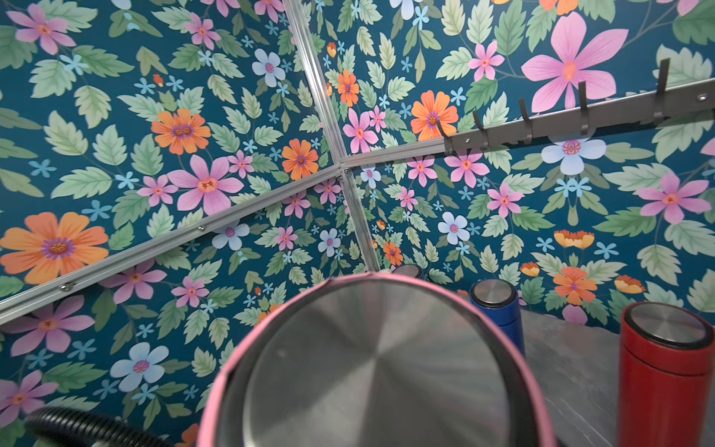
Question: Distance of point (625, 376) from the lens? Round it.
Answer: 0.28 m

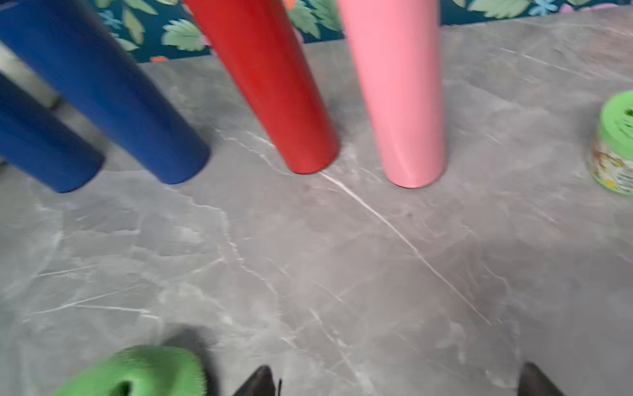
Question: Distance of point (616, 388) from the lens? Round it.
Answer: 0.17 m

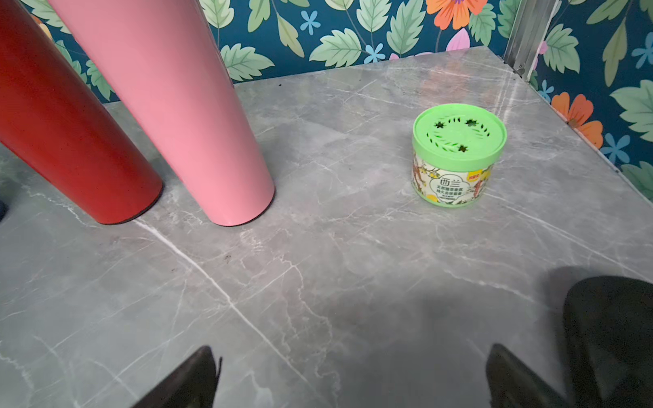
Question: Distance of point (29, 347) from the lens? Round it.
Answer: 0.20 m

